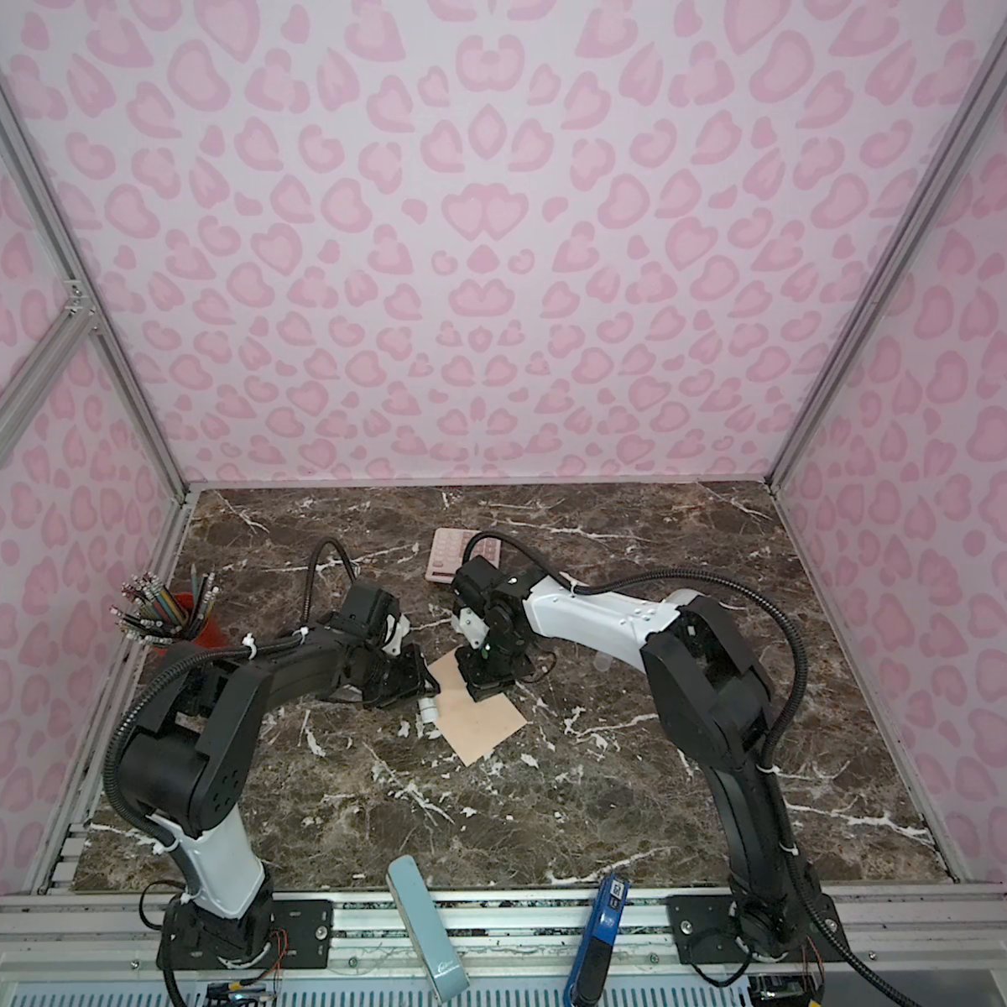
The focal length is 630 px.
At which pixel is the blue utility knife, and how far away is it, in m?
(594, 949), 0.738 m
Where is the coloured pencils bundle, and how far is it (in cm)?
(146, 611), 85.7 cm
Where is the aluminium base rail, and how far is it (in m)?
(948, 943), 0.745 m
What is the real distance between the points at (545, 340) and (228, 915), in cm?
90.0
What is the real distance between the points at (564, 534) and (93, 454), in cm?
80.7
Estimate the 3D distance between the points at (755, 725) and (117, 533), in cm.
100.5
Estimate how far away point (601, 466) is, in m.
1.250
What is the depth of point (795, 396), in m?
1.127
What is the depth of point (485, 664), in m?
0.851
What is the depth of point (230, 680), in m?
0.505
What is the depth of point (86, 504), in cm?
98.8
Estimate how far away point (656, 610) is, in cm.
60.3
